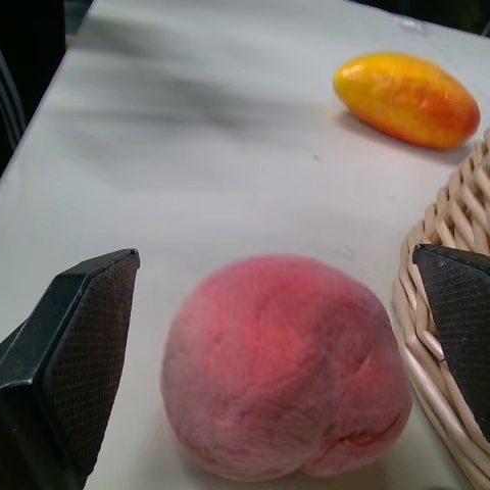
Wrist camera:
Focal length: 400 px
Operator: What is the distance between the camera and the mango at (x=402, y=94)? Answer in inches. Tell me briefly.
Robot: From the lens, the mango at (x=402, y=94) is about 10.5 inches away.
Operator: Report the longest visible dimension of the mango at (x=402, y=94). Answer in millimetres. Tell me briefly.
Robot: In the real world, the longest dimension of the mango at (x=402, y=94) is about 107 millimetres.
